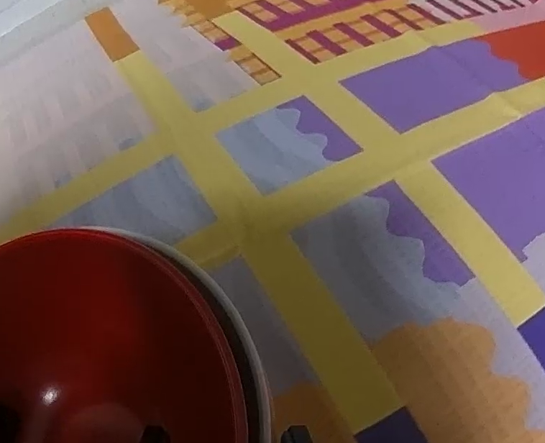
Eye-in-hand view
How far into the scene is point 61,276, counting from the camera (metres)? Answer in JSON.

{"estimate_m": 0.124}

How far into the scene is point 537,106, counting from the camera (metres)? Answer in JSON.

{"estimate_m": 0.249}

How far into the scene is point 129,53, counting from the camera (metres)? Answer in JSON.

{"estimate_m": 0.331}

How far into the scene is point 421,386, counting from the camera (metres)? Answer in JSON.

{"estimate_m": 0.160}

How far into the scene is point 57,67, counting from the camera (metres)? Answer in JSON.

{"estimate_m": 0.337}

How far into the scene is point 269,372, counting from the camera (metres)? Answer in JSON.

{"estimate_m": 0.169}

